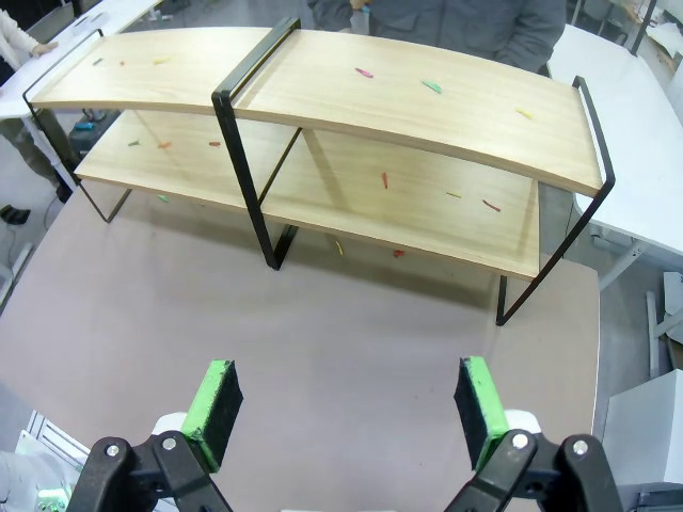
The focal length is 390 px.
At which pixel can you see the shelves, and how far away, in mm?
(321,96), 380 mm

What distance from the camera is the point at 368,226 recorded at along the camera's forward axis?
0.513 metres

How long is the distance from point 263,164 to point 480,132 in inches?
13.71

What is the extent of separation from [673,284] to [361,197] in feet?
5.613

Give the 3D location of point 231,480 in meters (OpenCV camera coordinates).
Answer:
(-0.164, 0.321, 0.493)

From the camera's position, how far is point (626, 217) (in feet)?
2.362

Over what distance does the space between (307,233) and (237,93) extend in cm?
35.3

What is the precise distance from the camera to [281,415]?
0.544 meters

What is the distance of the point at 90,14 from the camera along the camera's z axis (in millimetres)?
1432

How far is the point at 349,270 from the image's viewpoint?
664mm

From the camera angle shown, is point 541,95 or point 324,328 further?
point 324,328

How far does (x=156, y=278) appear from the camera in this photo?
0.662 m

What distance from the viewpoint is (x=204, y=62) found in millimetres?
434

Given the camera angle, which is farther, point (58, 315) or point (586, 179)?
point (58, 315)

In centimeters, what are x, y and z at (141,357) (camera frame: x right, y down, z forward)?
(-34.3, 16.2, 58.7)

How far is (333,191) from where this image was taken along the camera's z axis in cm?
54.6

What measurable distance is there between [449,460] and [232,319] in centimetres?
41.2

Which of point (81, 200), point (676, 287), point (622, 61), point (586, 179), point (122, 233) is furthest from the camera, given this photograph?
point (676, 287)
